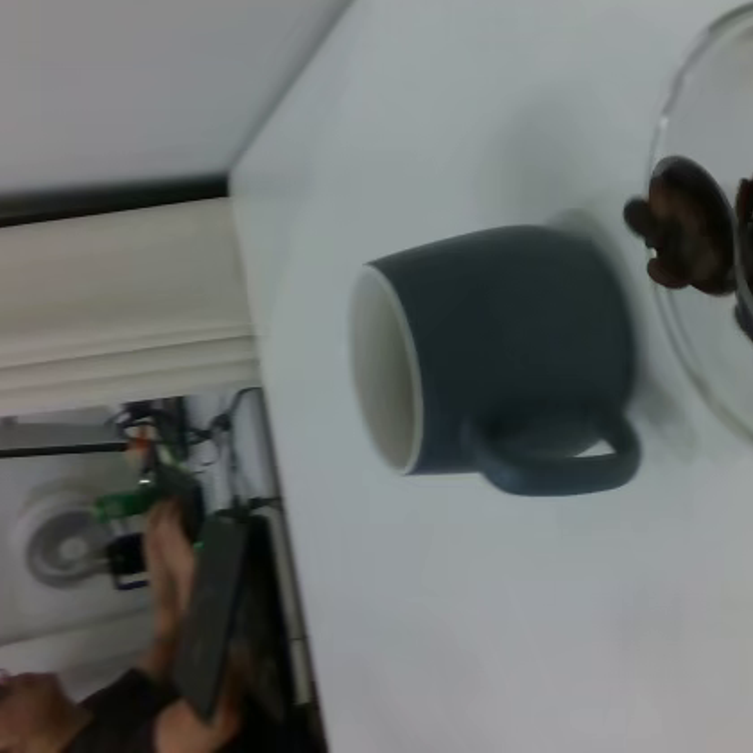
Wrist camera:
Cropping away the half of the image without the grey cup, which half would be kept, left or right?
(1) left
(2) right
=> (2)
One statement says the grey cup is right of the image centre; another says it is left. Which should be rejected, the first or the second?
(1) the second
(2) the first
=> (1)
